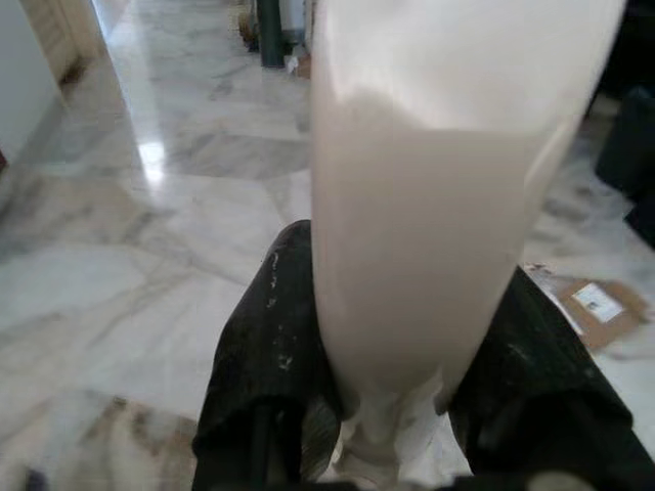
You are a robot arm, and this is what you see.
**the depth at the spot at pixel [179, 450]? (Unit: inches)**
30.3 in

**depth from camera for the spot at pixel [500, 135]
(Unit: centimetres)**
5.5 cm

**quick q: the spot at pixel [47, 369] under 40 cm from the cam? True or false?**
False

